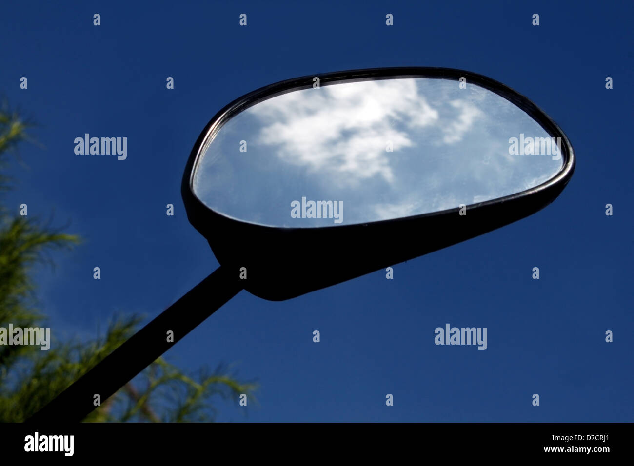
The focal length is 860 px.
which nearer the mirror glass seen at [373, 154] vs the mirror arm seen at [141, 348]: The mirror arm.
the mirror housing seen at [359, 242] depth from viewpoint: 26.2 cm.
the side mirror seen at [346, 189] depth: 35.6 cm.
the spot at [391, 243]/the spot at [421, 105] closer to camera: The spot at [391, 243].
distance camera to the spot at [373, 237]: 26.3 cm.
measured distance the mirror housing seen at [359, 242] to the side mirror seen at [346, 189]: 9.6 cm.
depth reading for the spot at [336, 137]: 40.9 cm.
